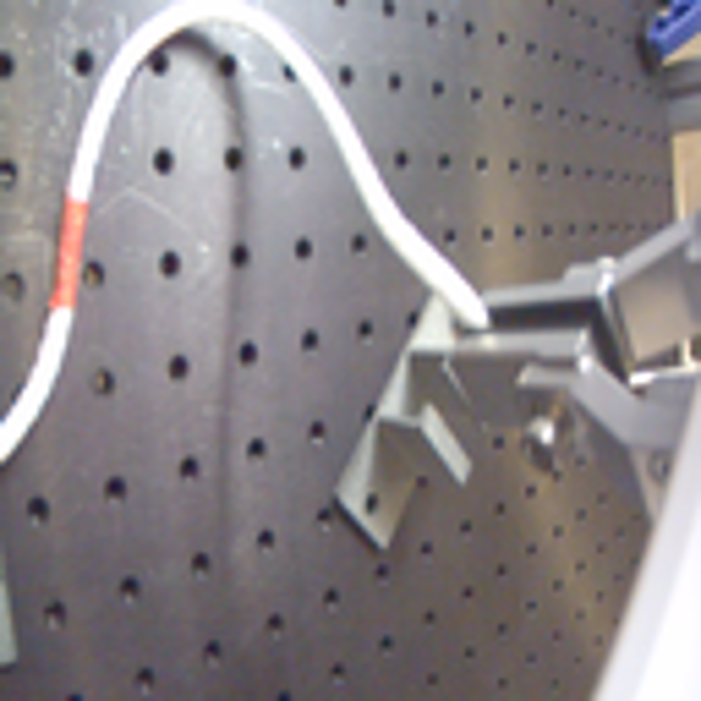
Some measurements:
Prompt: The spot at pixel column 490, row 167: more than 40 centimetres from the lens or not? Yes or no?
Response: no

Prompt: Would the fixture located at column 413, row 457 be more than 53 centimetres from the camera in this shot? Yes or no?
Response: no

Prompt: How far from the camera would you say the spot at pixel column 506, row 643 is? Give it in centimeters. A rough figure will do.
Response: 28

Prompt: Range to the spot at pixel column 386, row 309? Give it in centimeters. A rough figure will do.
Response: 23

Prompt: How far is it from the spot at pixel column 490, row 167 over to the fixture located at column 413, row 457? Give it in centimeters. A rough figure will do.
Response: 11

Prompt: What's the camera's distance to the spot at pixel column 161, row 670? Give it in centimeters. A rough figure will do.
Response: 17

